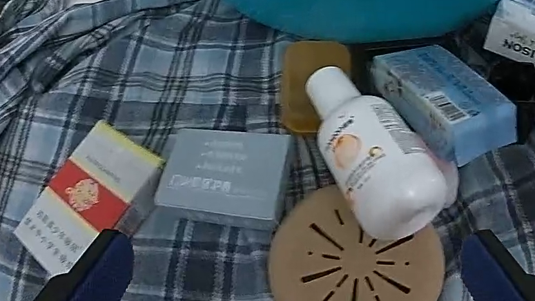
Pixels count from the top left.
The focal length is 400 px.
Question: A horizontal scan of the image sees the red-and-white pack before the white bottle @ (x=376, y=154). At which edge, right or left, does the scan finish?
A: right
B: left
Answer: A

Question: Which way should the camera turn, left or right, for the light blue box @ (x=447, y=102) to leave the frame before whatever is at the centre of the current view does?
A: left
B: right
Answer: A

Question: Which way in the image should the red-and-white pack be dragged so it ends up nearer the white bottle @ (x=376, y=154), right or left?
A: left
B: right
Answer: B

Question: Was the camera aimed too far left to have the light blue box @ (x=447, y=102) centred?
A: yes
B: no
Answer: A

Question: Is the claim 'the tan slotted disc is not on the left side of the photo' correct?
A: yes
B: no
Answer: A

